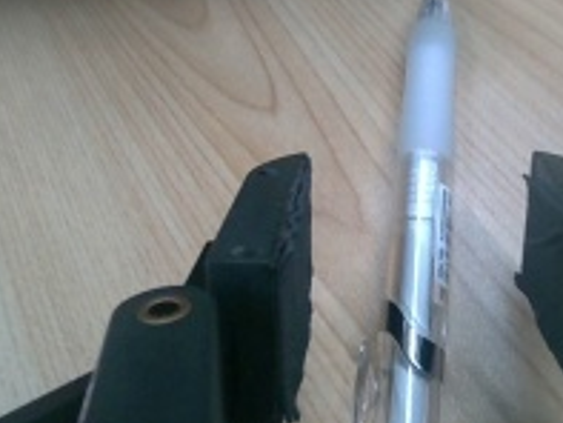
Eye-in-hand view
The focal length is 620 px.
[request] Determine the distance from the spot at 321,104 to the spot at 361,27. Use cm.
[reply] 2.6 cm
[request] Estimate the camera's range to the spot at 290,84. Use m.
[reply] 0.151 m
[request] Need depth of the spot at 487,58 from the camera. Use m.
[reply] 0.141 m
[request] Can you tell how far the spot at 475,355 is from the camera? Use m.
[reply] 0.108 m
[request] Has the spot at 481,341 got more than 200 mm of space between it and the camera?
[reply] No
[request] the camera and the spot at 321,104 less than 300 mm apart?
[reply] Yes
